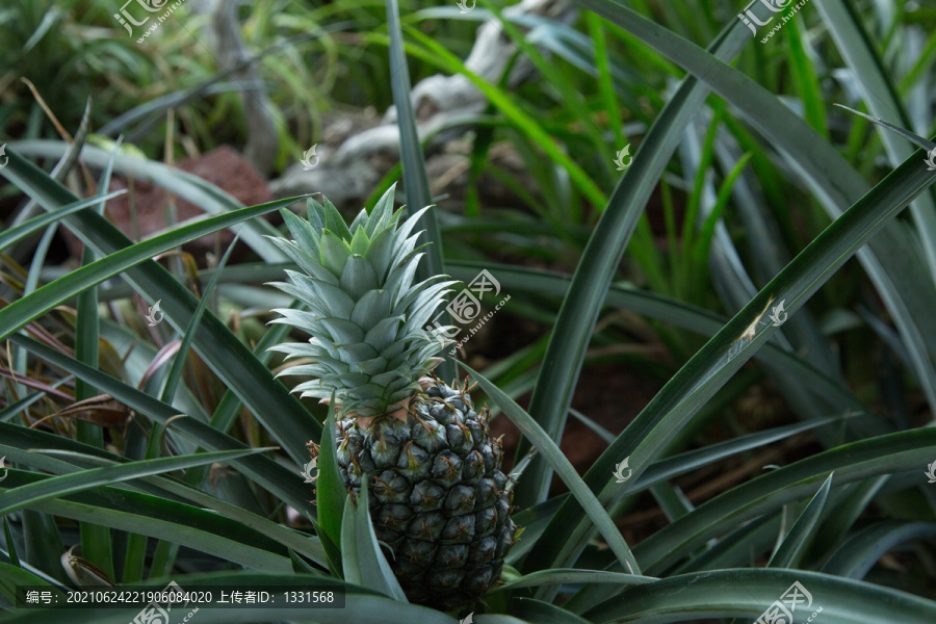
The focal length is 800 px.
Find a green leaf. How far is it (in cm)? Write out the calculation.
Position in the image: (604, 271)
Edge pixels: (517, 500), (725, 34)
Size in pixels = sqrt((725 - 517)^2 + (500 - 34)^2) = 510 px
Physical size ≈ 37.3 cm
Depth = focal length * physical size / size in pixels = 800 * 37.3 / 510 = 58.5 cm
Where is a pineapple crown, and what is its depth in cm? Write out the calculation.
Position in the image: (360, 308)
Edge pixels: (327, 200), (377, 416)
Size in pixels = sqrt((377 - 327)^2 + (416 - 200)^2) = 222 px
Physical size ≈ 13.1 cm
Depth = focal length * physical size / size in pixels = 800 * 13.1 / 222 = 47.2 cm
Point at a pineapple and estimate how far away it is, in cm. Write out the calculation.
Position in the image: (398, 400)
Edge pixels: (327, 201), (470, 600)
Size in pixels = sqrt((470 - 327)^2 + (600 - 201)^2) = 424 px
Physical size ≈ 25.5 cm
Depth = focal length * physical size / size in pixels = 800 * 25.5 / 424 = 48.1 cm
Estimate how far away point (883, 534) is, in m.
0.634
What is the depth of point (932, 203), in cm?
64.3
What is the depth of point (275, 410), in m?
0.544
